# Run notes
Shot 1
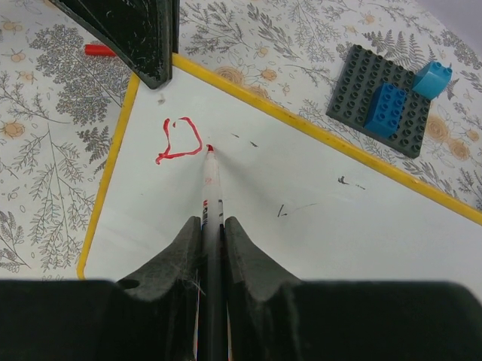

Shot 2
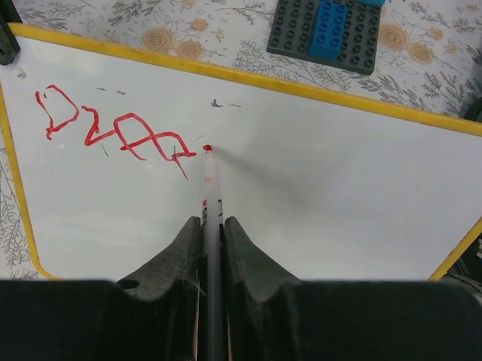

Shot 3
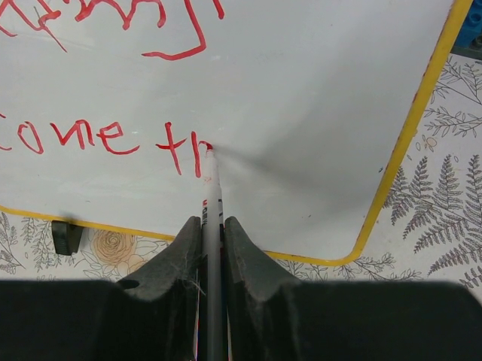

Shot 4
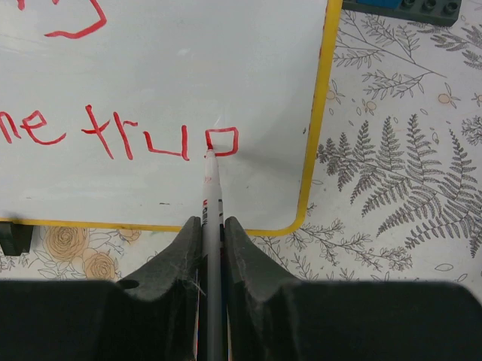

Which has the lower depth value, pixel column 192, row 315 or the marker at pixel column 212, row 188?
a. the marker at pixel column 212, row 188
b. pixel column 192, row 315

b

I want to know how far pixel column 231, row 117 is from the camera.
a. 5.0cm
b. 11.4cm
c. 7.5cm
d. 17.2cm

d

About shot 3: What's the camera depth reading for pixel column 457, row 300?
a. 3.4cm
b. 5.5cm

a

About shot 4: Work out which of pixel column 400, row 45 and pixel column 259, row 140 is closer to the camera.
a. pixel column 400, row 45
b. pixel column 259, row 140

b

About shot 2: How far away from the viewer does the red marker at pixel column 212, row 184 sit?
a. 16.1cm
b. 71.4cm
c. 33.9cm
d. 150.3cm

a

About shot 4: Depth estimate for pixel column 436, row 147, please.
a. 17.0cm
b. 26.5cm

b

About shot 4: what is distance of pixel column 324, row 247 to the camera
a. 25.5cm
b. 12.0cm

a

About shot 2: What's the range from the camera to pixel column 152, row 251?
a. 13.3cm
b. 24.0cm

b

